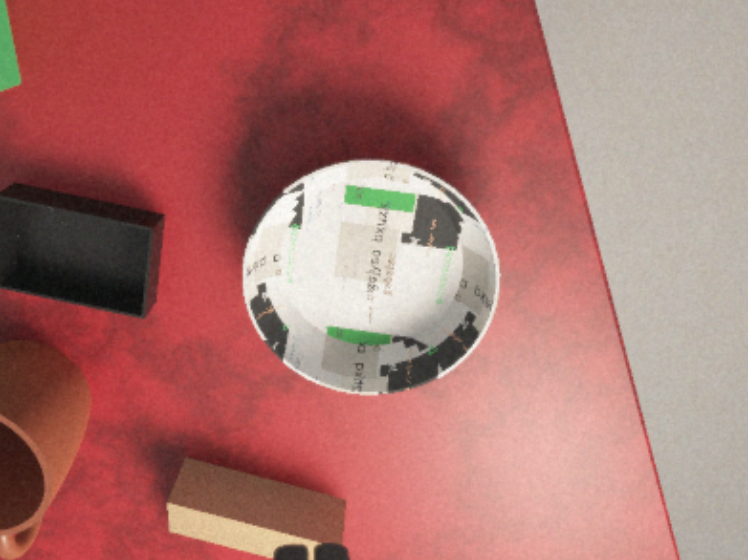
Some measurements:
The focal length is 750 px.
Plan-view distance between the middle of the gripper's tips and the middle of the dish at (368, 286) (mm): 38
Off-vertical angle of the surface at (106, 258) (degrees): 90
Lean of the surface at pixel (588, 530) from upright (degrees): 90
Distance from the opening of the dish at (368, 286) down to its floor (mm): 23
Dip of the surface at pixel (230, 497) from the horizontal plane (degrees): 90
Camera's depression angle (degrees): 66
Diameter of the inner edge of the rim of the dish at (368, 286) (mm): 110
